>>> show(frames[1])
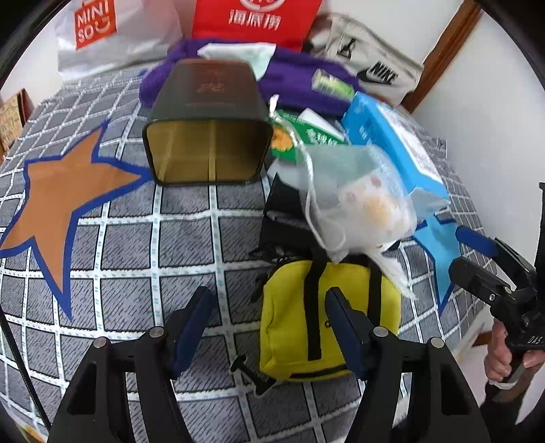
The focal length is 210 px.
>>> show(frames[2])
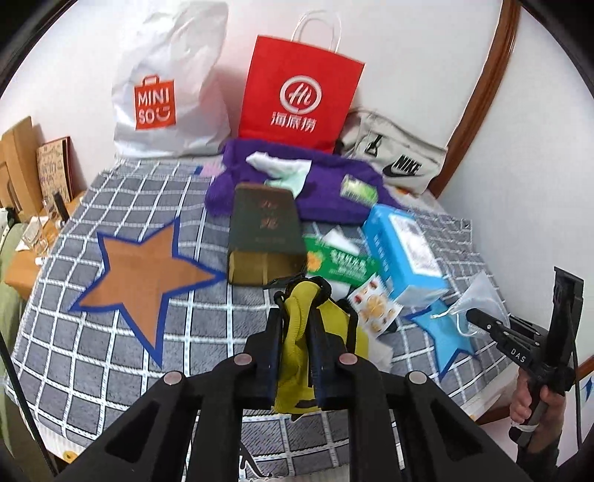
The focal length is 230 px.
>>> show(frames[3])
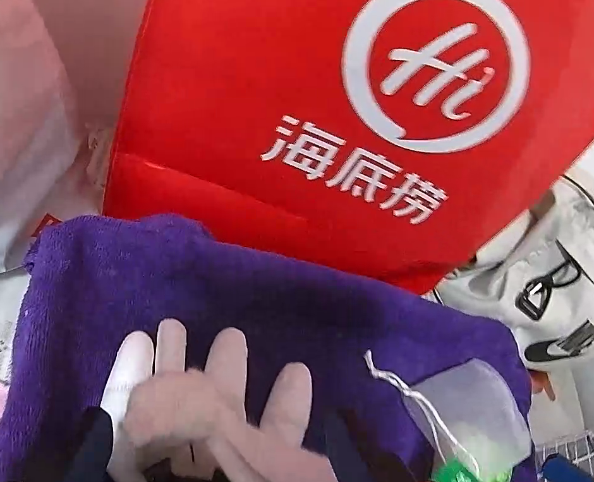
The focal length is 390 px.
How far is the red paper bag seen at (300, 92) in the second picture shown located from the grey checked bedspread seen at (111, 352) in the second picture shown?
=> roughly 0.524 metres
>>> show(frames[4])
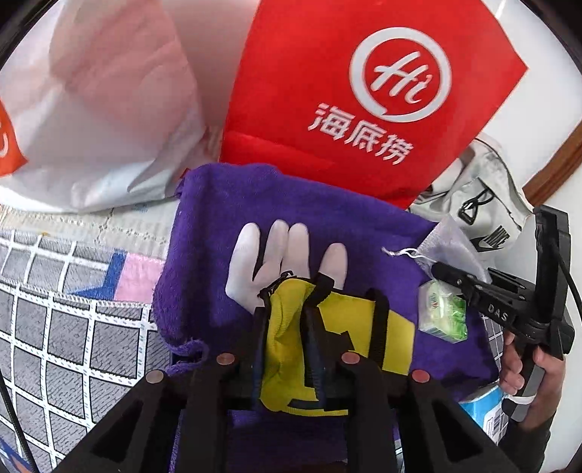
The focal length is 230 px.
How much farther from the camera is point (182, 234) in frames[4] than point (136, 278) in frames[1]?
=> 0.023 metres
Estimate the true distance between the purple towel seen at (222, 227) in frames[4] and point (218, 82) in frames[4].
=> roughly 0.130 metres
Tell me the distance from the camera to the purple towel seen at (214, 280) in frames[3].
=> roughly 0.179 metres
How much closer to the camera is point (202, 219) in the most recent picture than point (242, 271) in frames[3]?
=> 0.033 metres
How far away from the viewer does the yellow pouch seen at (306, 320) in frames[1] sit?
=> roughly 0.106 metres
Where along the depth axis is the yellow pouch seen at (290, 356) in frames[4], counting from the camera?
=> roughly 0.099 metres
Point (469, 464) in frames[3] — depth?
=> roughly 0.190 metres
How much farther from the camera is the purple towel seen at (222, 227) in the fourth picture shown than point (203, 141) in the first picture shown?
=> 0.052 metres
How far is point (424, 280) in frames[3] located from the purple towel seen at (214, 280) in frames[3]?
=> roughly 0.150 metres
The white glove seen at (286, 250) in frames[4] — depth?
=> roughly 0.177 metres
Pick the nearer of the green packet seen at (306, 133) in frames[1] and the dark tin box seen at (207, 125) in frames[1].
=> the dark tin box
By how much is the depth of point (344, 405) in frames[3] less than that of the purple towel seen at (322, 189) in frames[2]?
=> 0.232 metres
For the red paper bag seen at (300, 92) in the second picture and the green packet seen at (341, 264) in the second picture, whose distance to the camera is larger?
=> the red paper bag
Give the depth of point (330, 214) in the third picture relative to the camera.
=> roughly 0.204 metres
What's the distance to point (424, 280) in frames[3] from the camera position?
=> roughly 0.258 metres
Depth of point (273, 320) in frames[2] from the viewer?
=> roughly 0.104 metres
